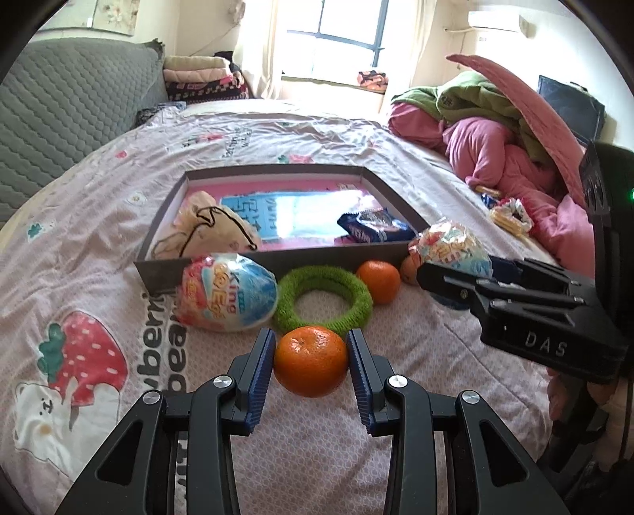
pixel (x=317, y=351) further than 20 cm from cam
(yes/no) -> No.
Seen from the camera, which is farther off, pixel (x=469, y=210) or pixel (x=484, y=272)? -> pixel (x=469, y=210)
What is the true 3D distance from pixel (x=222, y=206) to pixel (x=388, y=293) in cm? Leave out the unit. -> 16.1
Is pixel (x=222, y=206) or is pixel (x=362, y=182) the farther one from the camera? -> pixel (x=362, y=182)
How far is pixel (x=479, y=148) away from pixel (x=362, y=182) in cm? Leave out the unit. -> 45.2
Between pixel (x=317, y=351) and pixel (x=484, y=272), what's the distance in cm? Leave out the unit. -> 11.7
